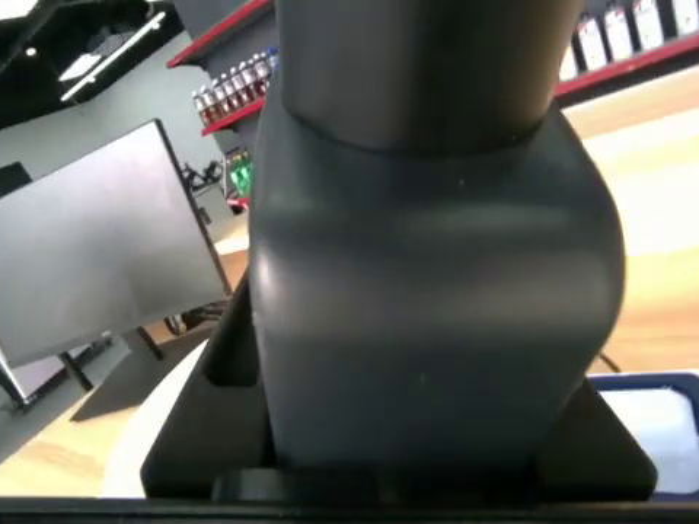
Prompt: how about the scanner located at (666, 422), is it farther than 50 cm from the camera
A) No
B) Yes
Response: A) No

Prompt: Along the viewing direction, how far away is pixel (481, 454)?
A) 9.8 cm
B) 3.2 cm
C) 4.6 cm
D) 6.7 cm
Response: D) 6.7 cm

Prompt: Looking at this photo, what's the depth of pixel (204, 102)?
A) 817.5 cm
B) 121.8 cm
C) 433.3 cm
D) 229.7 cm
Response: D) 229.7 cm

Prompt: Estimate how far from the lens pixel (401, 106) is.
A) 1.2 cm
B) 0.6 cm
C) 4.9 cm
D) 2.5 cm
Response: C) 4.9 cm

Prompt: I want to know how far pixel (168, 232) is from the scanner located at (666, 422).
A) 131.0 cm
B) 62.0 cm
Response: B) 62.0 cm

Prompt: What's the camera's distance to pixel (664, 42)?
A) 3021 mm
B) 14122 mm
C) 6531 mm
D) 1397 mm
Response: D) 1397 mm

